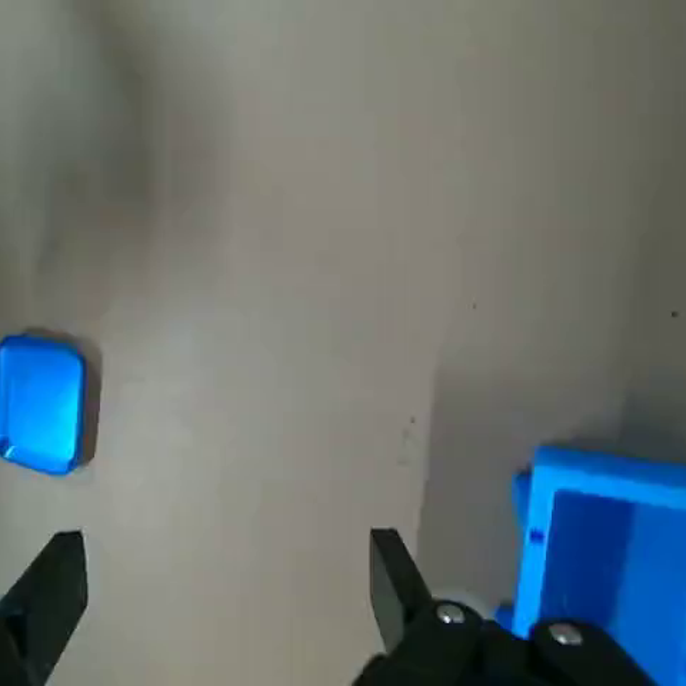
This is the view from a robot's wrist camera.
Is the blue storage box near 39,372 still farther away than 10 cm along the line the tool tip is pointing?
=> Yes.
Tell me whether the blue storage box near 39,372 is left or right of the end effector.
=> Left, no doubt.
